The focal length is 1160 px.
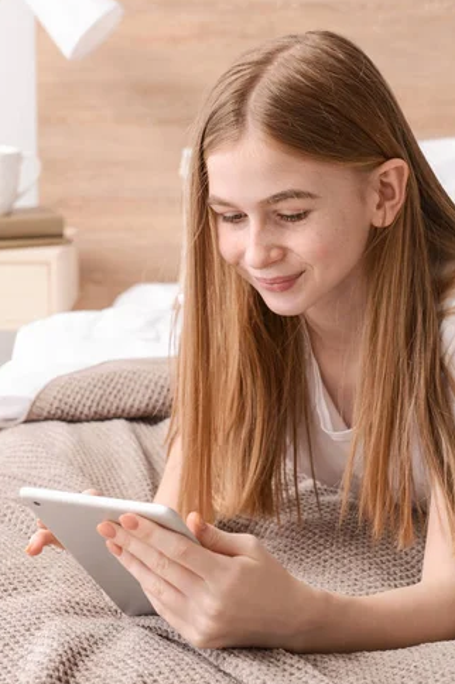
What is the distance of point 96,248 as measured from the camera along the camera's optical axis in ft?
8.71

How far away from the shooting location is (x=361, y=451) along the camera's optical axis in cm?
119

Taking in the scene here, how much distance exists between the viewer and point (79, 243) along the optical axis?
2654 mm

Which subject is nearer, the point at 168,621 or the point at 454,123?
the point at 168,621

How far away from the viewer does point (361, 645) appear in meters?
0.97

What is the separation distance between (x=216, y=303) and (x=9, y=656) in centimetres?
45

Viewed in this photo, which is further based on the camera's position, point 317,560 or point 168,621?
point 317,560

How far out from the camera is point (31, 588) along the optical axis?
1.07m

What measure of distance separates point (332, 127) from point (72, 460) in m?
0.58

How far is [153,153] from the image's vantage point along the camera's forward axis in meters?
2.61

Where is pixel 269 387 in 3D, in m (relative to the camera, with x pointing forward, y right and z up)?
(1.24, 0.04, -0.05)

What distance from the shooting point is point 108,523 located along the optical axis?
2.84ft

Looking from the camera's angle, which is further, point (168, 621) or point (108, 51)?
point (108, 51)

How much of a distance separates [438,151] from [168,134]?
25.4 inches

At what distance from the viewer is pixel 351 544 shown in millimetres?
1194

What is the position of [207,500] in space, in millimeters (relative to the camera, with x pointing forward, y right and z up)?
(1213, -21, -166)

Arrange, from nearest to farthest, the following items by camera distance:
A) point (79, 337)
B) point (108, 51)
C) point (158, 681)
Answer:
point (158, 681) < point (79, 337) < point (108, 51)

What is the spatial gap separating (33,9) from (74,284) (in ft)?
1.94

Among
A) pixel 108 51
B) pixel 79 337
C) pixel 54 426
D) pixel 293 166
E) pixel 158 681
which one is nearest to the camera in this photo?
pixel 158 681

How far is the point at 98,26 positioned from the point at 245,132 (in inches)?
56.8

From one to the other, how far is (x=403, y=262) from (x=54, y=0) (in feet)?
4.84

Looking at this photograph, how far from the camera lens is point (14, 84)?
2.68m

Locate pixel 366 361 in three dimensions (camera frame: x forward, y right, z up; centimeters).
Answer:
(113, 14, -2)
